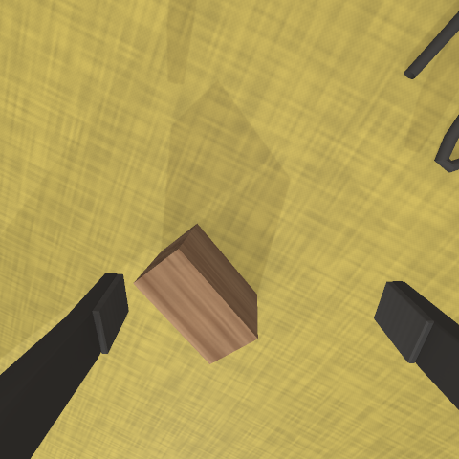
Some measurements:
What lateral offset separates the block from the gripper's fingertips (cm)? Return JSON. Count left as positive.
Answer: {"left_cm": 2.2}
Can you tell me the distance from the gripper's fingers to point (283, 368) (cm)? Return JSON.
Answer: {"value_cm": 9.9}
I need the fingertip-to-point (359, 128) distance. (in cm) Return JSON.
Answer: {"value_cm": 9.4}
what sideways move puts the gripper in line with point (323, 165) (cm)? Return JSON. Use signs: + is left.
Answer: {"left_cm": -3.8}
